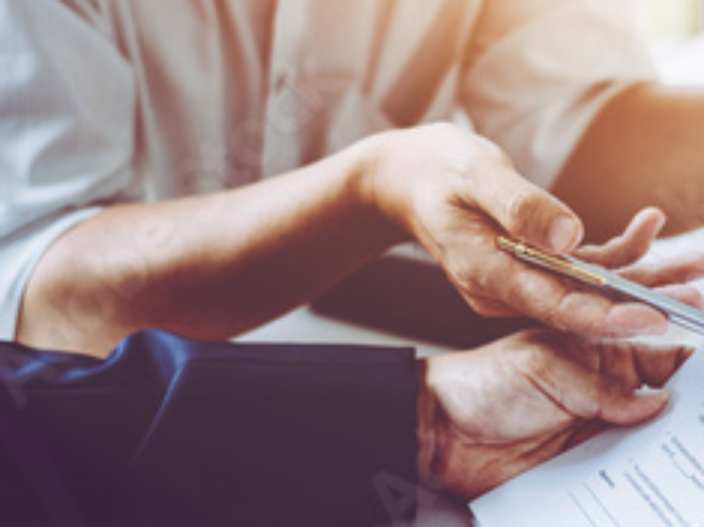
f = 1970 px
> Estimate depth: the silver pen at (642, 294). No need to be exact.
That's 873 mm.
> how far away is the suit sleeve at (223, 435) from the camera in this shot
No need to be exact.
Approximately 901 mm.
